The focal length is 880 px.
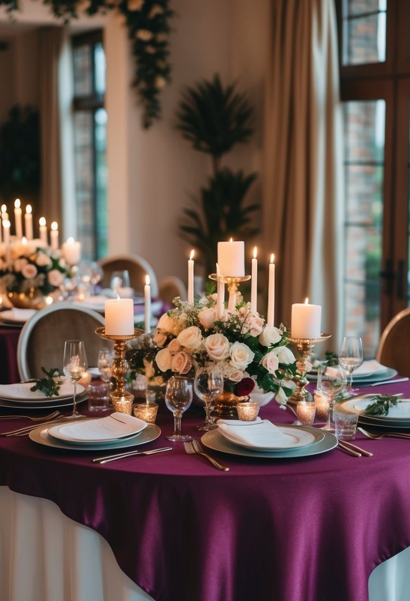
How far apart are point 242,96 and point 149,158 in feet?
2.82

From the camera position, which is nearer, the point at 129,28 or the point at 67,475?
the point at 67,475

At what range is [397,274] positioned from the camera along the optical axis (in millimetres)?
5600

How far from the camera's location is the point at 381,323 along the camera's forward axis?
5.74 meters

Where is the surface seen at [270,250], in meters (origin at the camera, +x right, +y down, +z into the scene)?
(0.49, -0.37, 6.55)

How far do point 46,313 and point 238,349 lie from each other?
4.71 ft

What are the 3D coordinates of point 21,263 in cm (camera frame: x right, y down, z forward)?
(-94, -19, 452)

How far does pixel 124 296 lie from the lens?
185 inches

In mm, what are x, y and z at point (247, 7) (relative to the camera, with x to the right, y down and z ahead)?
(328, -2264, 6812)

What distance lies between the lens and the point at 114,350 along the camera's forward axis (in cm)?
279

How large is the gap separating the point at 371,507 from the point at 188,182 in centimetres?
504

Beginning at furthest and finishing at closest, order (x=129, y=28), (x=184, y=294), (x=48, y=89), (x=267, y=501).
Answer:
1. (x=48, y=89)
2. (x=129, y=28)
3. (x=184, y=294)
4. (x=267, y=501)

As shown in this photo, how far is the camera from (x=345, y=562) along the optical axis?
221cm

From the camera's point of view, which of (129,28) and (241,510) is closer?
(241,510)

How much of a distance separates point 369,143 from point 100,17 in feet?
7.55

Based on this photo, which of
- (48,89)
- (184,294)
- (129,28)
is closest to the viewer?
(184,294)

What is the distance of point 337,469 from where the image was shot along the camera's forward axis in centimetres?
221

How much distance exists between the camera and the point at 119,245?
6.92 meters

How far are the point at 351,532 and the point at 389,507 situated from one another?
141mm

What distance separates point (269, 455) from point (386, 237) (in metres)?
3.65

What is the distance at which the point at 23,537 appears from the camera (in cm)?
242

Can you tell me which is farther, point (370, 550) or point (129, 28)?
point (129, 28)

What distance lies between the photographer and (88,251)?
8952 mm
